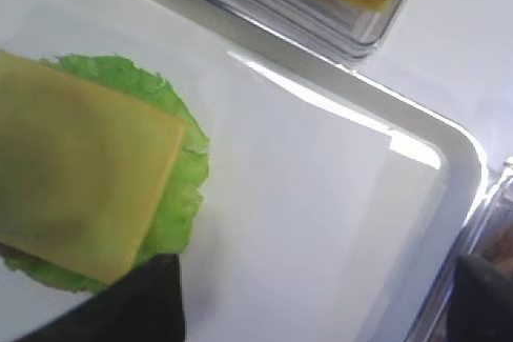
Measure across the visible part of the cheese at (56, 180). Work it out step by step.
Actual size: about 8.2 cm
Endpoints: (30, 254), (92, 83)
Size in the image = sqrt((92 - 30)^2 + (254 - 83)^2) = 182 px
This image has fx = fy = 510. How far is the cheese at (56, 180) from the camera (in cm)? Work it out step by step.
Distance = focal length * actual size / size in the image = 510 * 8.2 / 182 = 23.0 cm
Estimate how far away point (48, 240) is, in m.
0.233
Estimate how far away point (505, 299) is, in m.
0.095
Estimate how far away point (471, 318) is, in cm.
10.8
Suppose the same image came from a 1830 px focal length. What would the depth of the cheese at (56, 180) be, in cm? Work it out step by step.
Distance = focal length * actual size / size in the image = 1830 * 8.2 / 182 = 82.5 cm
